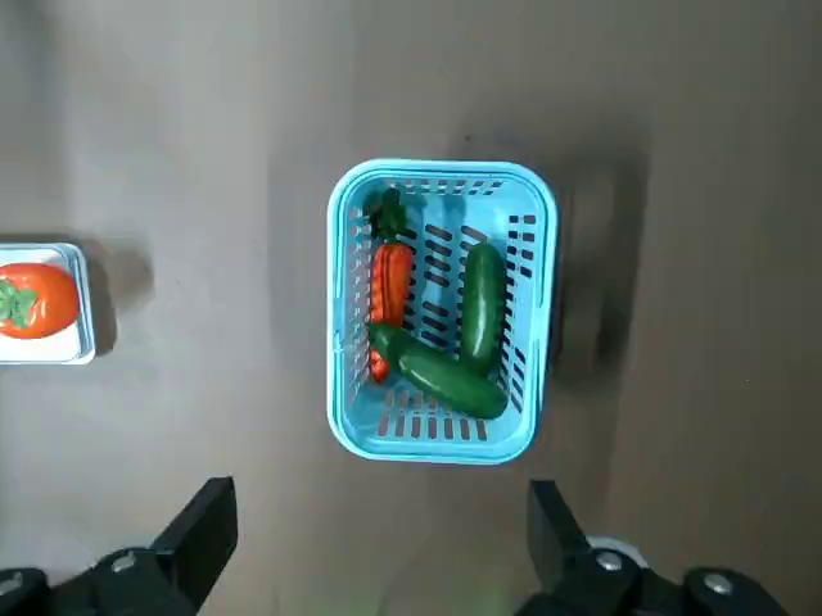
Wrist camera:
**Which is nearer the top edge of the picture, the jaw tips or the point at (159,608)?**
the jaw tips

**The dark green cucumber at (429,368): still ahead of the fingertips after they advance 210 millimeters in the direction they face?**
yes

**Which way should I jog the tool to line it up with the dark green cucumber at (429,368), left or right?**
right

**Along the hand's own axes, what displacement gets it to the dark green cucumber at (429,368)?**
25 millimeters to the right; 50 millimeters down; 367 millimeters forward

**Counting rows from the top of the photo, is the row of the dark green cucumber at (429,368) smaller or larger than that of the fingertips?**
smaller

